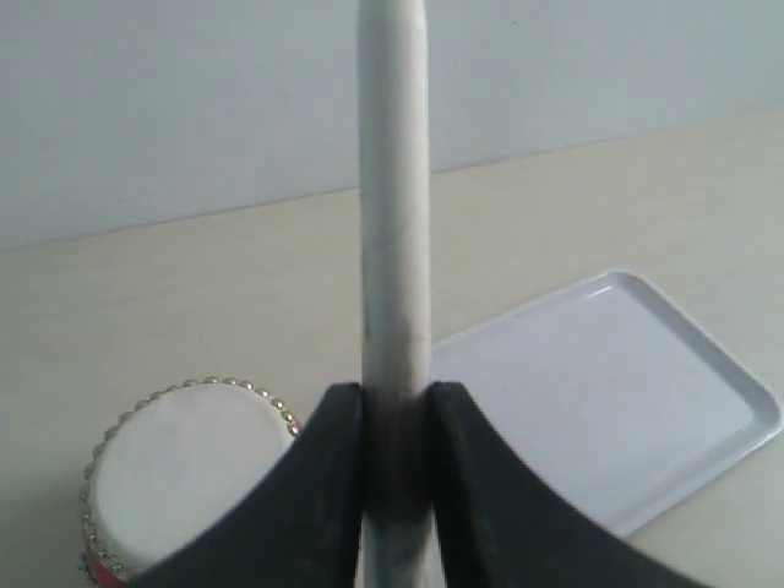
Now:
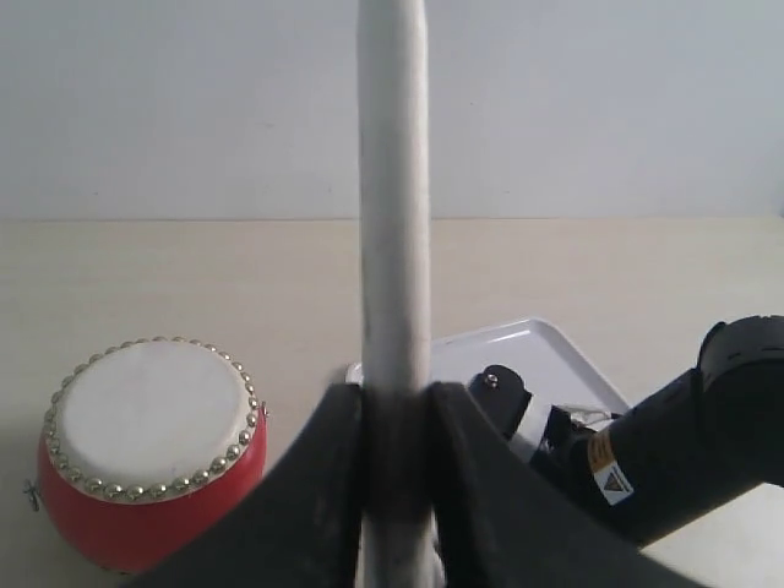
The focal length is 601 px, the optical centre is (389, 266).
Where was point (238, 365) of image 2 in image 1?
[277, 403]
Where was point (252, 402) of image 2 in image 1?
hidden
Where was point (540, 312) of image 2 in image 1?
[622, 262]
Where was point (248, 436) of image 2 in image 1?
hidden
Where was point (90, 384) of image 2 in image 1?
[120, 451]
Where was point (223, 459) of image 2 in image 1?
hidden
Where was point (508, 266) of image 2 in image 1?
[578, 209]
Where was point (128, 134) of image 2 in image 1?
[136, 134]
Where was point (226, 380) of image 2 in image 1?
[265, 423]
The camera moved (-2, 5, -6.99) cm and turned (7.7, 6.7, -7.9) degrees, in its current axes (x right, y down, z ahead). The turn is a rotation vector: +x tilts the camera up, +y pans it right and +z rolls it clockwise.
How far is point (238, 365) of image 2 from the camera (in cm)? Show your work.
Match in image 1: (277, 403)
Lens distortion: small
Without the rotation = (277, 403) rotated by (-7.7, -6.7, 7.9) degrees = (171, 474)
Shift in y = 474 - 365 = 109 px
Pixels from centre = 474 - 266 = 208 px
Depth = (focal length × move down - pixels from centre × move ahead) / shift = (601 × 5 - 208 × (-6.99)) / 109 = (3005 - (-1453.92)) / 109 = 4458.92 / 109 = 40.9 cm
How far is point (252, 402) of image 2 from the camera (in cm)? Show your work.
Match in image 1: hidden, so can't triangulate
Estimated depth ≈ 39.3 cm
